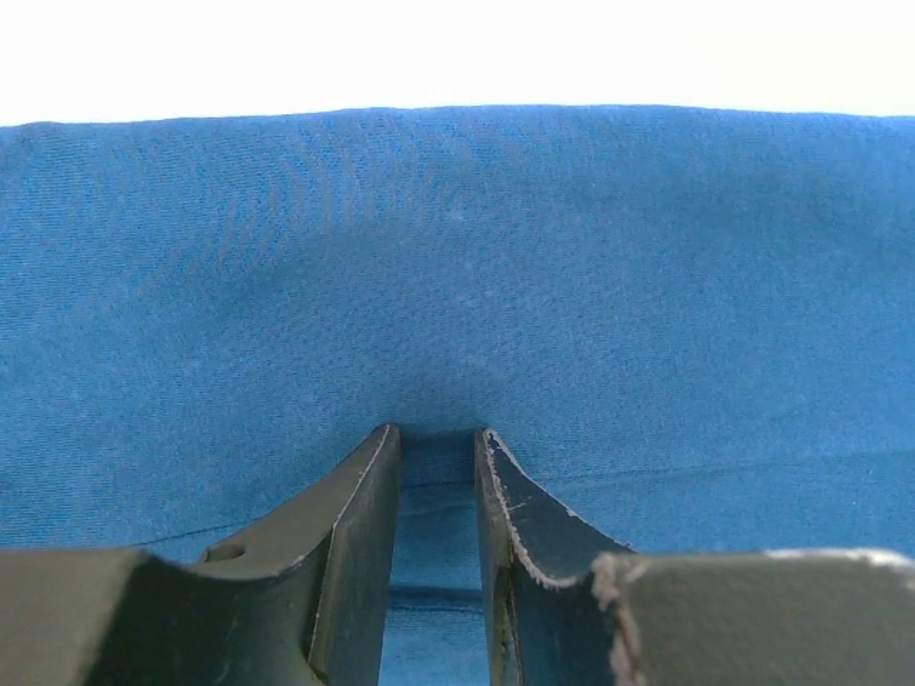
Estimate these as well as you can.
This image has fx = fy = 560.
Along the gripper's pointing direction, the navy cloth located at [662, 293] lies ahead of the fingertips by three centimetres.
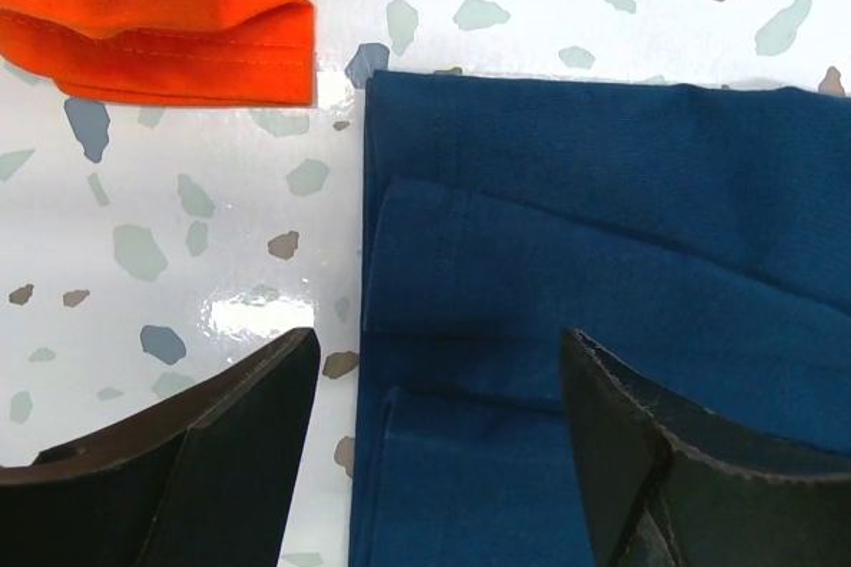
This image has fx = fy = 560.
Along the gripper's pointing direction, the navy cloth located at [724, 235] lies ahead of the fingertips by five centimetres.
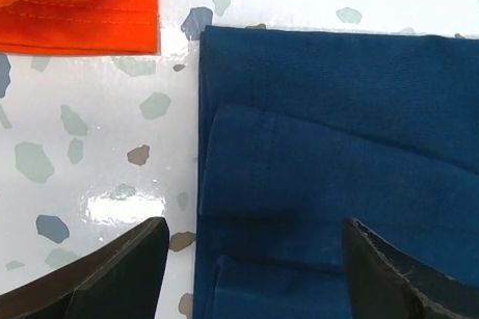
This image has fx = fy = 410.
Along the gripper's pointing direction, the navy cloth located at [459, 145] lies ahead of the fingertips by five centimetres.
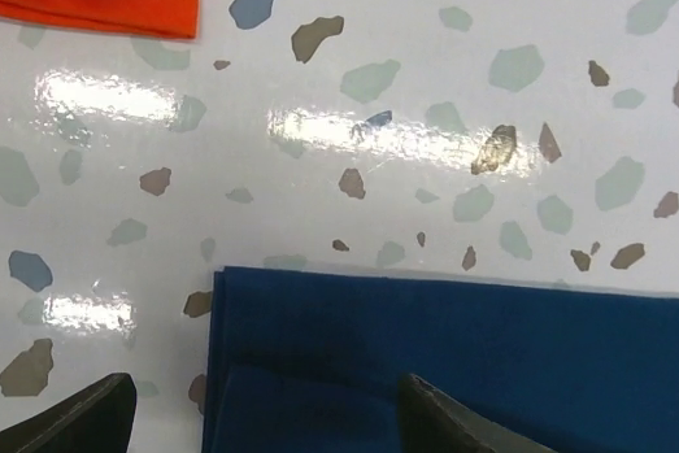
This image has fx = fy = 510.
Along the gripper's pointing direction, the cloth located at [148, 11] lies ahead of the fingertips by nine centimetres.
